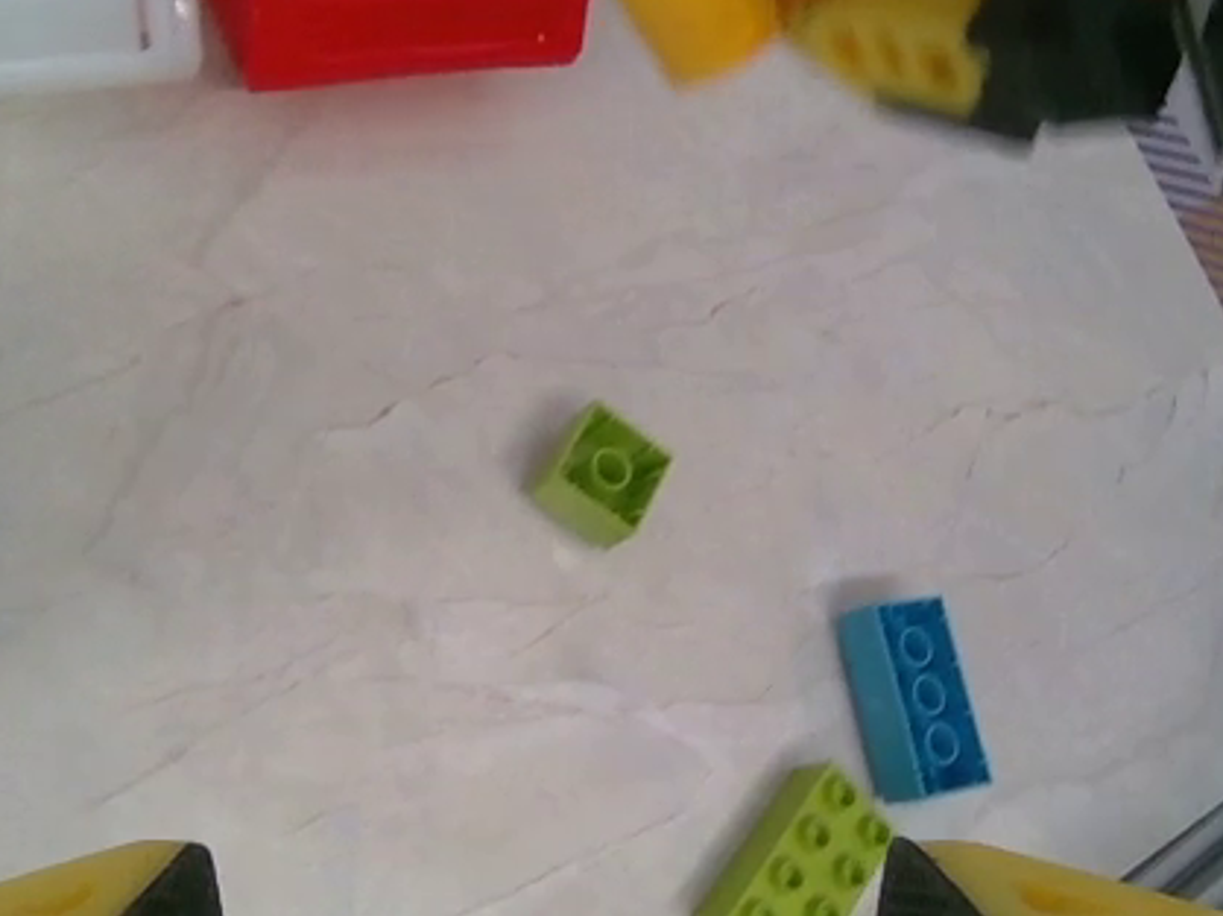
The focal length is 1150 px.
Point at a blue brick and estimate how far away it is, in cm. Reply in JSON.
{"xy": [914, 692], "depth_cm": 37.3}
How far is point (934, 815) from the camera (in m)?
0.387
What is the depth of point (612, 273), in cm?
40.5
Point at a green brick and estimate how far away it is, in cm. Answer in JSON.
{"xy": [791, 879], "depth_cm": 33.5}
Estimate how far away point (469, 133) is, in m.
0.398
